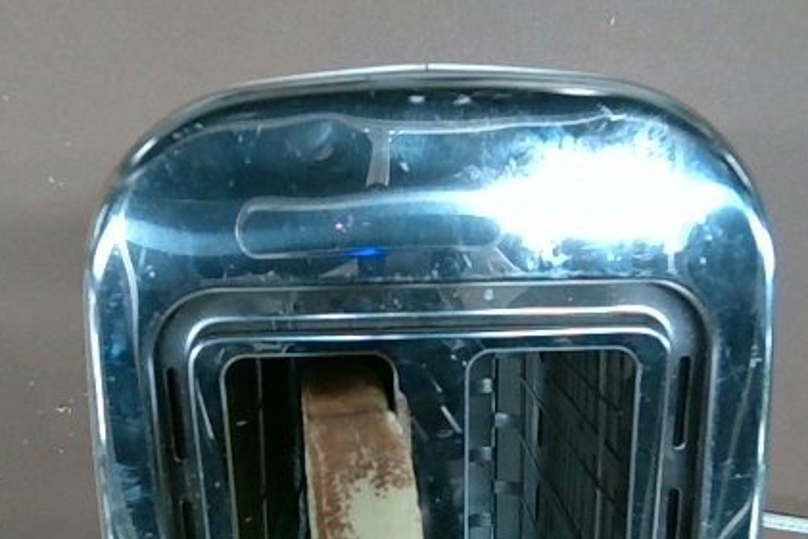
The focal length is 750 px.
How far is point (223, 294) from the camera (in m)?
0.151
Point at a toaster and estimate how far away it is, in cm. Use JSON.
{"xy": [534, 248], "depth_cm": 14.9}
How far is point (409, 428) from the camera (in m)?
0.163
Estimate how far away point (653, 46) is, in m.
0.310
